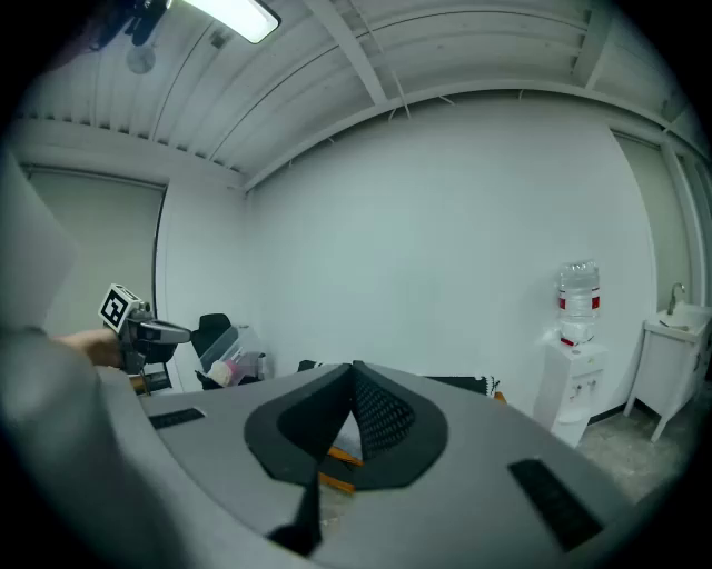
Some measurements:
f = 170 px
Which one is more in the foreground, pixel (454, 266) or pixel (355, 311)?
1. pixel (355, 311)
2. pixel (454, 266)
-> 2
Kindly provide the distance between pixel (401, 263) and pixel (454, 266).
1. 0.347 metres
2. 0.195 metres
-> 1
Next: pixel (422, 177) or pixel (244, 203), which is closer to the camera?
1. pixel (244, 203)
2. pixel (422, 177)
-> 2
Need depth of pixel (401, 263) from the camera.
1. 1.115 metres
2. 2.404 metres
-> 1
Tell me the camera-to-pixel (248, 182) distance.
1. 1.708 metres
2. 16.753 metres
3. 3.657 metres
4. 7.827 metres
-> 1
